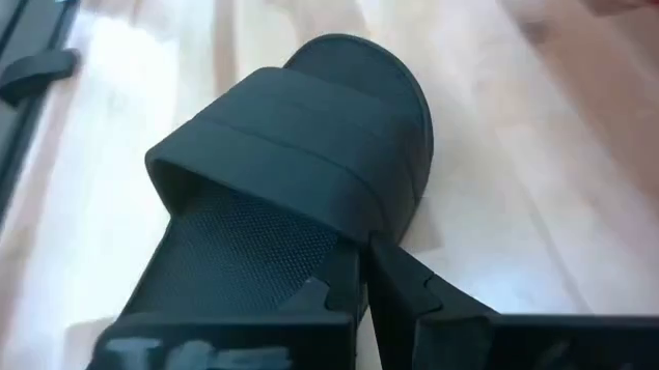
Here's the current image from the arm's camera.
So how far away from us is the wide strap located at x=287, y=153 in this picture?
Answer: That's 11.1 centimeters.
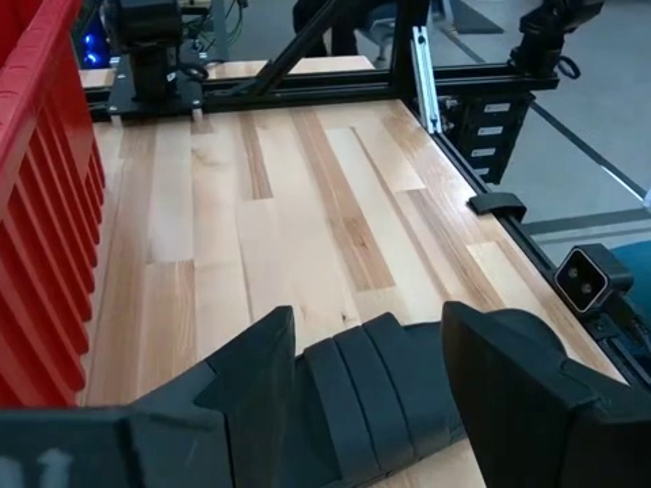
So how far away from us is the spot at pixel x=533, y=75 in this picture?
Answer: That's 73.9 centimeters.
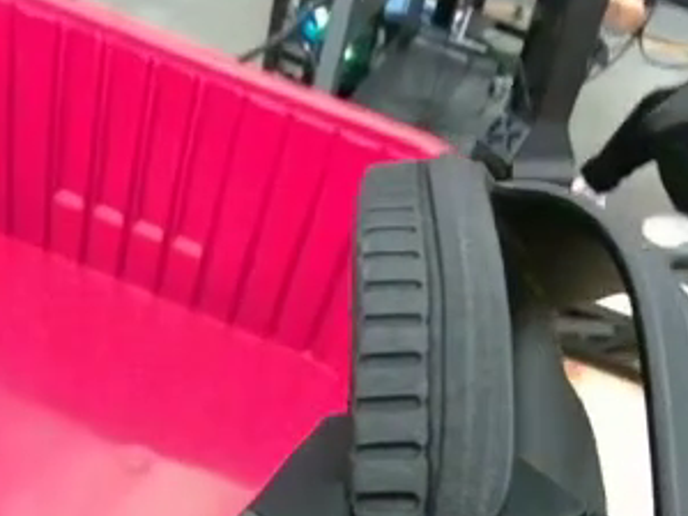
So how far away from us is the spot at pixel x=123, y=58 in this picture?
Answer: That's 49.2 centimeters.
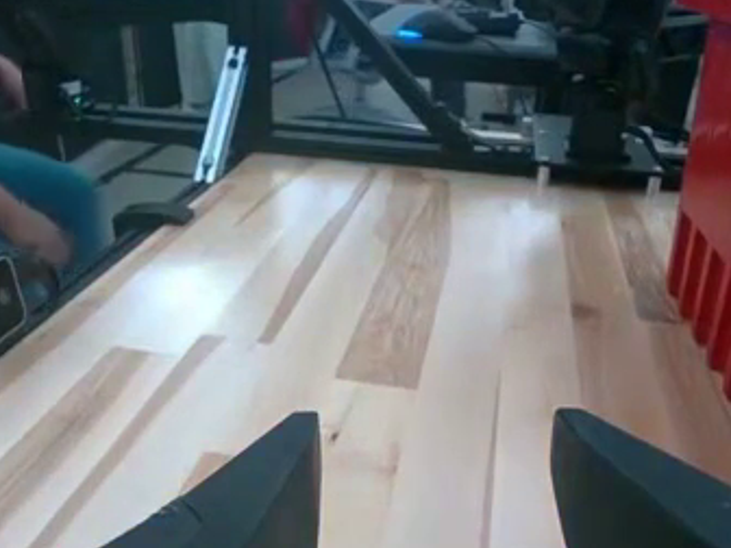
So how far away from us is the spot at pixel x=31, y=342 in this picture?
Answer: That's 39.9 centimeters.
